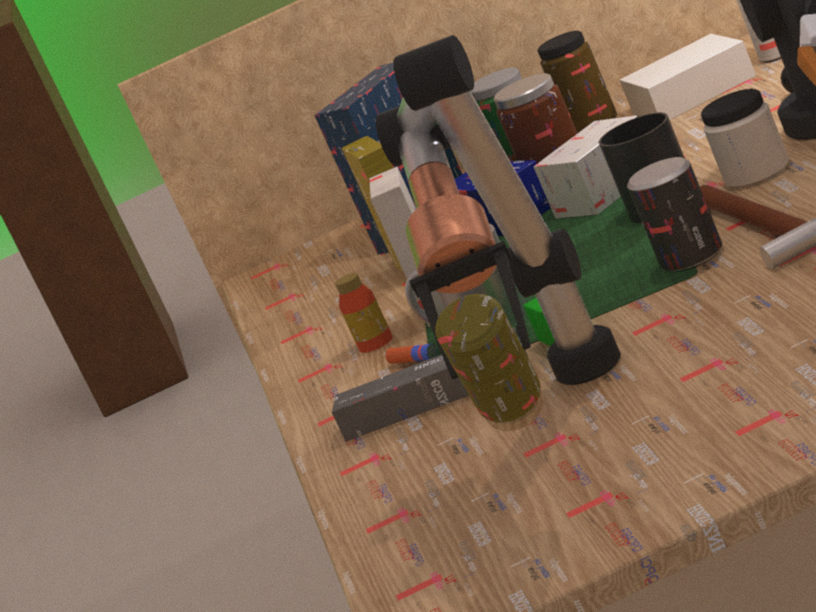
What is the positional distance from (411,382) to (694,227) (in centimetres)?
35.6

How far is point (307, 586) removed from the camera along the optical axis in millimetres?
3822

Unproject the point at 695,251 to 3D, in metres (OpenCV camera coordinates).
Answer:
(0.317, -0.060, 2.417)

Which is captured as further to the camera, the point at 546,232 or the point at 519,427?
the point at 546,232

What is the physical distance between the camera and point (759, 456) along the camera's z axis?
1.940 meters

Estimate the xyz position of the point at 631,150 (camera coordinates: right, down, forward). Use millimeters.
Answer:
(265, -184, 2595)

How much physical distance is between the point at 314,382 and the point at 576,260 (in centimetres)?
47.5

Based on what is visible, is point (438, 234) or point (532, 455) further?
point (532, 455)

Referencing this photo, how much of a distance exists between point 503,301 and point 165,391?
9.051 feet

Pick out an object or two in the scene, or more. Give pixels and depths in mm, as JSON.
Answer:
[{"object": "box", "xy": [688, 76], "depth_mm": 2979}]

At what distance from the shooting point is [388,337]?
263.1 cm

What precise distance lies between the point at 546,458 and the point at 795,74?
2.514 ft

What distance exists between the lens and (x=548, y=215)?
2.817 metres

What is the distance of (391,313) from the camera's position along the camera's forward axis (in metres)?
2.726

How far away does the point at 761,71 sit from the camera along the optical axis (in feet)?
9.889

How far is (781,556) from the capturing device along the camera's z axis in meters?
3.228

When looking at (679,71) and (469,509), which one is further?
(679,71)

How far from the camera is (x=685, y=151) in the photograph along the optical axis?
282.9cm
